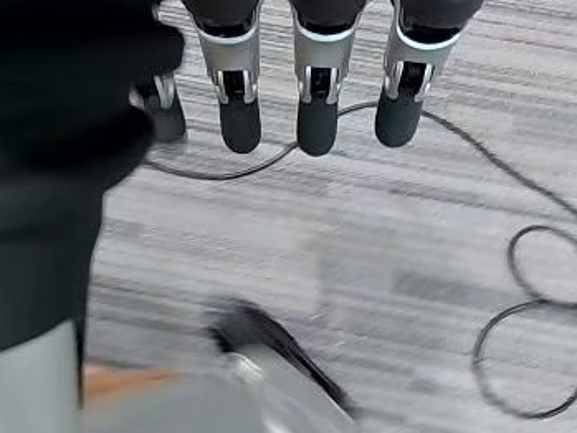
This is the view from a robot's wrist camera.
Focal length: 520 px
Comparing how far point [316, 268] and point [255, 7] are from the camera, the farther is point [316, 268].
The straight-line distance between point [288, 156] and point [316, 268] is 15.0 cm.
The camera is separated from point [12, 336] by 6.8 cm.
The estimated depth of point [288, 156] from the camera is 67.0 cm.
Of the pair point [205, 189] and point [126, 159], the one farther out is point [205, 189].
